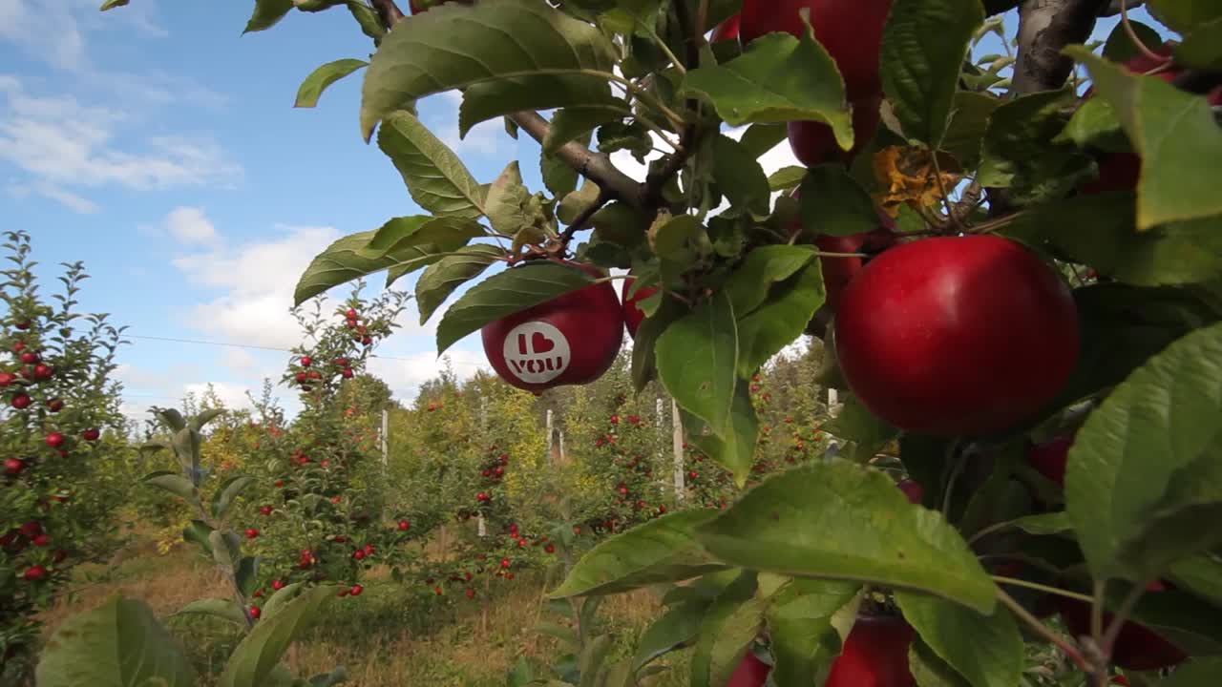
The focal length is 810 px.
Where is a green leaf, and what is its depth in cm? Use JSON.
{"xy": [848, 534], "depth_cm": 20.0}
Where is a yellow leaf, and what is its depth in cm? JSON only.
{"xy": [911, 177], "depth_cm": 31.5}
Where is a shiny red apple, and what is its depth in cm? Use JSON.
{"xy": [956, 335], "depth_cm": 28.2}
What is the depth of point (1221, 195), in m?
0.16
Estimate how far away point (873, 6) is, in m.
0.32
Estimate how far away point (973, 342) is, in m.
0.28
